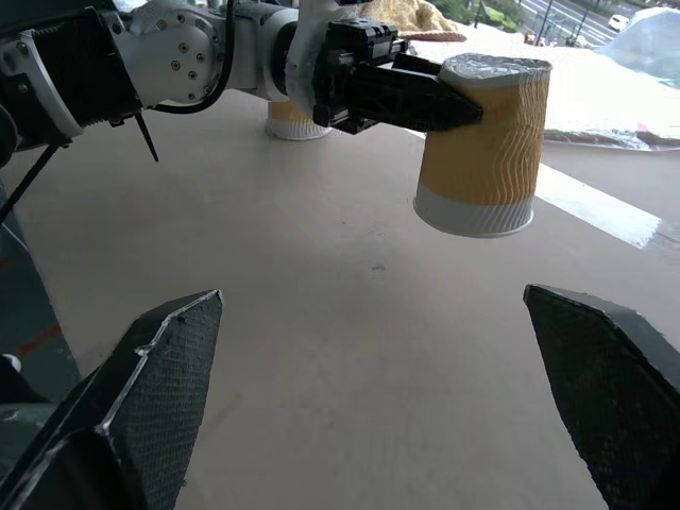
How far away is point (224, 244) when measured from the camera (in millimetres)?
292

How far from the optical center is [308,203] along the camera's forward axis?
13.17 inches

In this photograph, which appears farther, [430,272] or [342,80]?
[430,272]

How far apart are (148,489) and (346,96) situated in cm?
21.6

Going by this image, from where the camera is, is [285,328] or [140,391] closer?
[140,391]

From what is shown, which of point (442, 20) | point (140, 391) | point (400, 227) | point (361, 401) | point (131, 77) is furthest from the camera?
point (442, 20)

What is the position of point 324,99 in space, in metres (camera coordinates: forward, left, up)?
(0.239, 0.006, 0.088)

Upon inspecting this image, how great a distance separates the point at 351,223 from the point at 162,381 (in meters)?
0.255

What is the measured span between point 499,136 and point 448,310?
10.5 centimetres

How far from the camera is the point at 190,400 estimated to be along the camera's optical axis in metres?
0.080

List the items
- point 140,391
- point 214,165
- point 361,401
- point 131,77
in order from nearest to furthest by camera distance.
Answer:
point 140,391, point 361,401, point 131,77, point 214,165

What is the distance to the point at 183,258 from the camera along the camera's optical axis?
0.915 feet

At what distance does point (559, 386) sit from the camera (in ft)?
0.282

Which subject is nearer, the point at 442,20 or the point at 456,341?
the point at 456,341

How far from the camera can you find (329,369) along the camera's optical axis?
0.223m

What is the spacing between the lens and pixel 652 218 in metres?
0.331

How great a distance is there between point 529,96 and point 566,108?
31.4 cm

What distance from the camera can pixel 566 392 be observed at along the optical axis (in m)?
0.083

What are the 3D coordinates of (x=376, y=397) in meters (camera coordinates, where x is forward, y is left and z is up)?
(0.212, -0.021, -0.072)

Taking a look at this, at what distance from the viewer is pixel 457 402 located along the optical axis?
0.693 ft

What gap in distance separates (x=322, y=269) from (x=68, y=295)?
154 mm

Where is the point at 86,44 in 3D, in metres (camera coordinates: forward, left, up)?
(0.236, 0.141, 0.120)

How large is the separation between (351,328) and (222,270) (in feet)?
0.306
